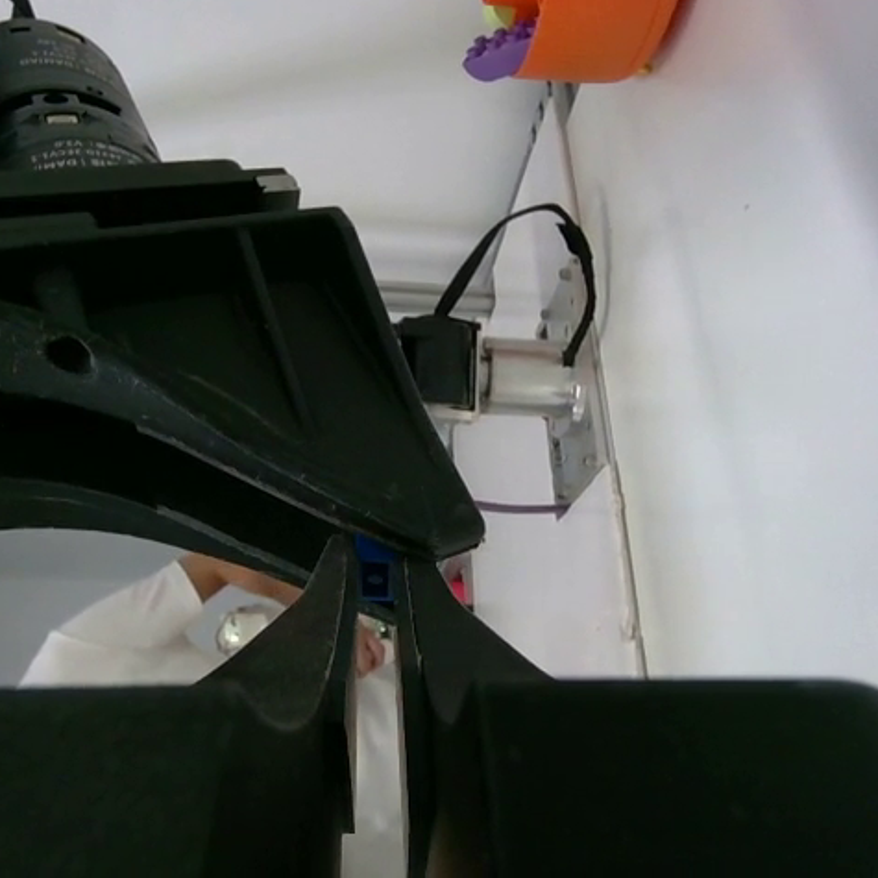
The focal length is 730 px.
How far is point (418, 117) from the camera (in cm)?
81.0
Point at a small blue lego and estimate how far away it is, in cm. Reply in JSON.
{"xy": [376, 579], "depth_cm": 14.6}
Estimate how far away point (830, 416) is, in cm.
30.5
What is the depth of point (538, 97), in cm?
78.1
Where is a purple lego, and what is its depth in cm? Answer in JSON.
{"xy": [490, 61], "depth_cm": 50.0}
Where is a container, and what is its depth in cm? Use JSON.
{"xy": [592, 32], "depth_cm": 44.5}
